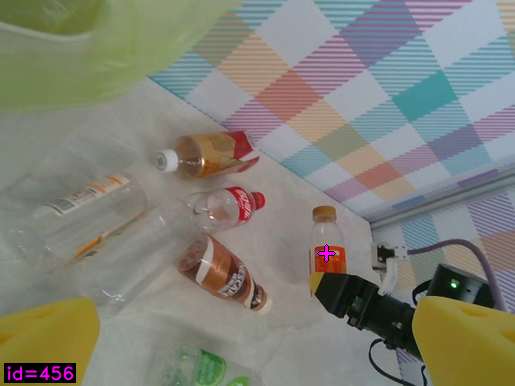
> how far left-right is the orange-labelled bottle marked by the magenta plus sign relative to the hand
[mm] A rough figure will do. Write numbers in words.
one hundred thirteen millimetres right
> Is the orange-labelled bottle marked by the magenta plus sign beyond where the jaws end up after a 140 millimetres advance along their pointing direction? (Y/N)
Y
